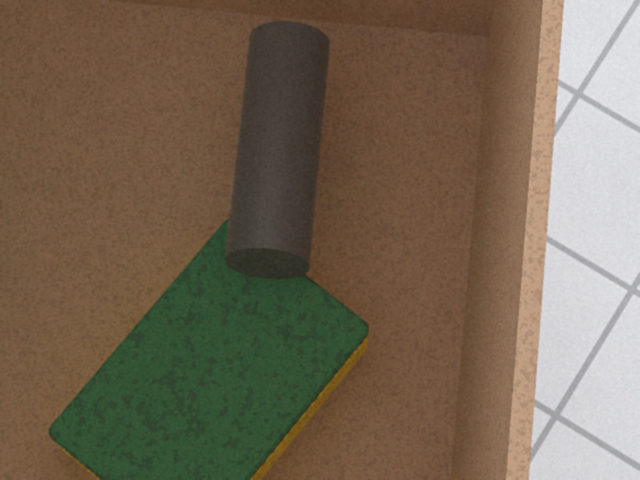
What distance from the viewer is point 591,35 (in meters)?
0.641

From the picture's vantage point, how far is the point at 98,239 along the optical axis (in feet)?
2.028

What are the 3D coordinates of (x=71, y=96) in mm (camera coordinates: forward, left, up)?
(632, 89, 51)

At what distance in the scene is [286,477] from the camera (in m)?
0.596

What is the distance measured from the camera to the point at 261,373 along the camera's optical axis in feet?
1.884

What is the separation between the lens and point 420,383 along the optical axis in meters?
0.604

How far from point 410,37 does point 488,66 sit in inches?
1.44

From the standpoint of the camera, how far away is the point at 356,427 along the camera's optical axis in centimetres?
60.0

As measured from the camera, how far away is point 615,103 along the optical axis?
634mm

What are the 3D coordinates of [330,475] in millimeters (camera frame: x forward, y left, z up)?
(596, -4, -79)

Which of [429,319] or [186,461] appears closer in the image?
[186,461]

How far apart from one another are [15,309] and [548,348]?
18.4cm

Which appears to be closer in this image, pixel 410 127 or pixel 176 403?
pixel 176 403

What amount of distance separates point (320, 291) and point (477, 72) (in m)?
0.109

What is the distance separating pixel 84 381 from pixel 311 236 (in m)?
0.098

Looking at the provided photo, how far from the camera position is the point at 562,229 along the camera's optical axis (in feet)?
2.039

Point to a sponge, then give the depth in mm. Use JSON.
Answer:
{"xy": [212, 377], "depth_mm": 574}
